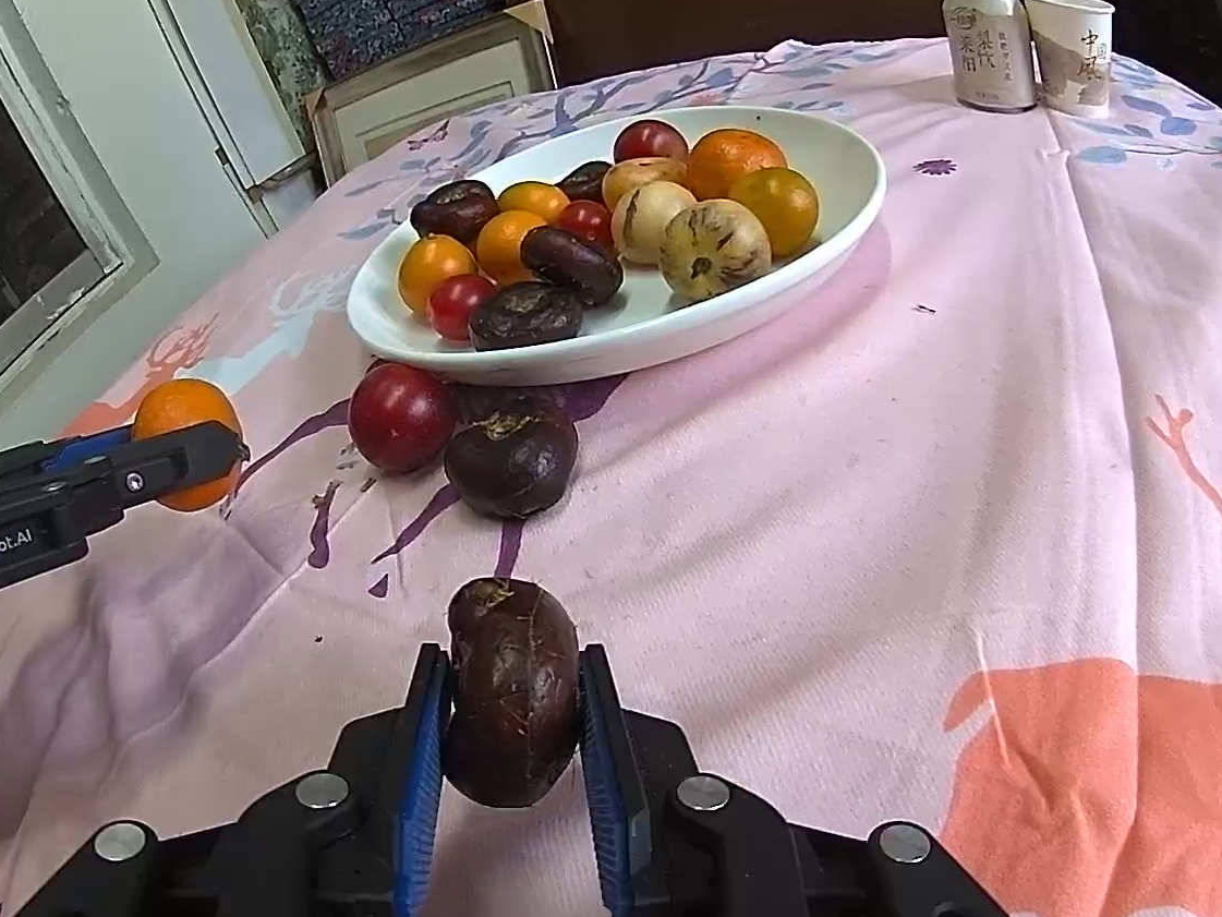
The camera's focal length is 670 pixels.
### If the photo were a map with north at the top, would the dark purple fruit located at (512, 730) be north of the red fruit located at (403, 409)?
No

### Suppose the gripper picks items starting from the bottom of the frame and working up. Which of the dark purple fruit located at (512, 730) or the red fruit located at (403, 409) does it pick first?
The dark purple fruit

